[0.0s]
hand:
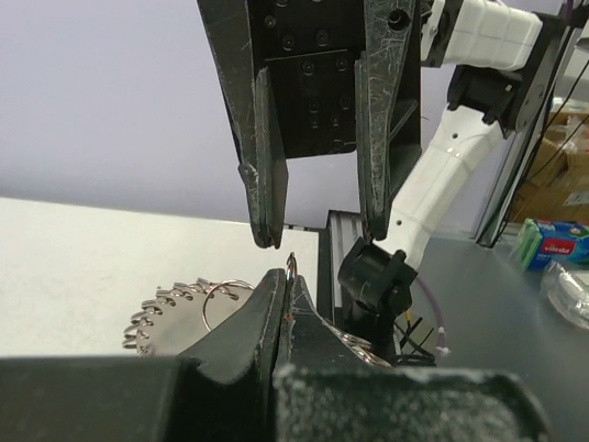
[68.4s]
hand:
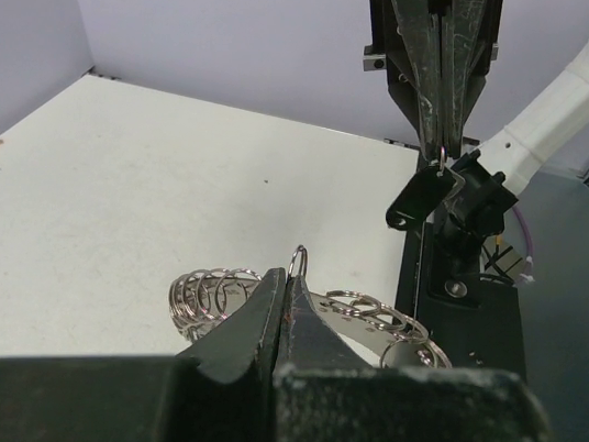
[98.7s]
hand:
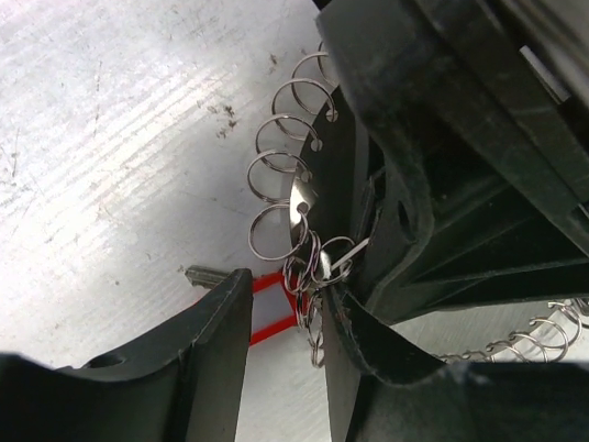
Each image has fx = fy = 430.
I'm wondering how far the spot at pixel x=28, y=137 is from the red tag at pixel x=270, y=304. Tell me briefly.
approx 0.101 m
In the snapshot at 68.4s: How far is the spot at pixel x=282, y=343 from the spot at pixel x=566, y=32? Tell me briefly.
~0.791 m
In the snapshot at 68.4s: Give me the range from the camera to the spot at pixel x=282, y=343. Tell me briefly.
0.087 m.
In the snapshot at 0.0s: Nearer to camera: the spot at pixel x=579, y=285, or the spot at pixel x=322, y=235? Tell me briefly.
I'd say the spot at pixel x=579, y=285.
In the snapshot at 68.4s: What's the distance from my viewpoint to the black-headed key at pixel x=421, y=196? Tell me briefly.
The depth is 0.241 m.
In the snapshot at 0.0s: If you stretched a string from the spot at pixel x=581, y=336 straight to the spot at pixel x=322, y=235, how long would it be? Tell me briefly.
Just about 0.441 m.
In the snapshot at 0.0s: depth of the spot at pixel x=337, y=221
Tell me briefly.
0.840 m from the camera.
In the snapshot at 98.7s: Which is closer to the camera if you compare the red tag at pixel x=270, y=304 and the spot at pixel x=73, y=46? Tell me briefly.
Pretty sure it's the spot at pixel x=73, y=46.
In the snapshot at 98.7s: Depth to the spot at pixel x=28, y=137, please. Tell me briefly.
It's 0.142 m away.
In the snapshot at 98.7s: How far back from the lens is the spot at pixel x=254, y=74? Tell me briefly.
Maybe 0.153 m.
